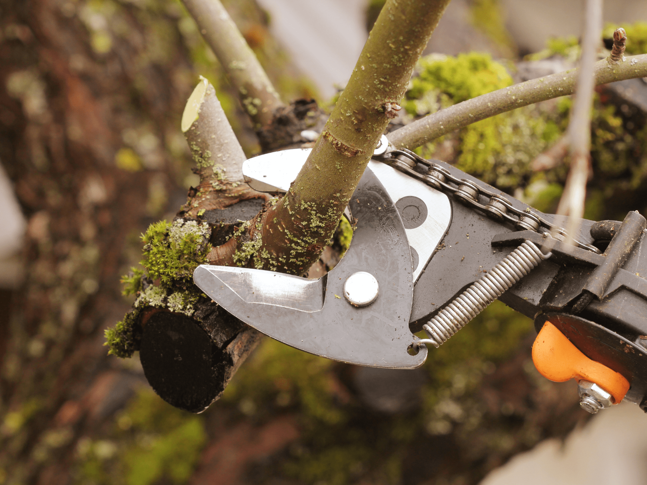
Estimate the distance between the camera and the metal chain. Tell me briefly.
I'd say 238 mm.
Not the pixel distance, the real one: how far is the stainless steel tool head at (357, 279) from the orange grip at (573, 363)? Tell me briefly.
Roughly 87 mm.
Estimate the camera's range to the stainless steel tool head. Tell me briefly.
223 mm from the camera.
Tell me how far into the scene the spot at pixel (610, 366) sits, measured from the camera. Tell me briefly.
220 mm or so.
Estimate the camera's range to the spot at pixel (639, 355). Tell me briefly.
About 207 mm from the camera.
